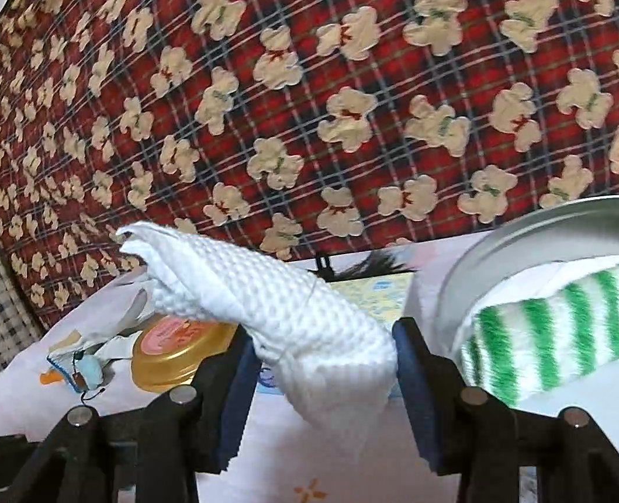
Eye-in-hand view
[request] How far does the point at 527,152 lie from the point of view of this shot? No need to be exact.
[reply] Approx. 35 centimeters
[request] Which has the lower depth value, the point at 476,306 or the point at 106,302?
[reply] The point at 476,306
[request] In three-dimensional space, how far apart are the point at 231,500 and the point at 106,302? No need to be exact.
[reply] Approx. 56 centimeters
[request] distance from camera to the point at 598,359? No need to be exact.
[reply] Approx. 16 centimeters
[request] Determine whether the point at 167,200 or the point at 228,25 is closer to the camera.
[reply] The point at 228,25
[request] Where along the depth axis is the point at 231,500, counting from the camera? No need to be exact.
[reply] Approx. 19 centimeters
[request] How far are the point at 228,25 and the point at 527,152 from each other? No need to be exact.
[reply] Approx. 39 centimeters
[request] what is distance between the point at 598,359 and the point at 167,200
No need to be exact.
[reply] Approx. 55 centimeters
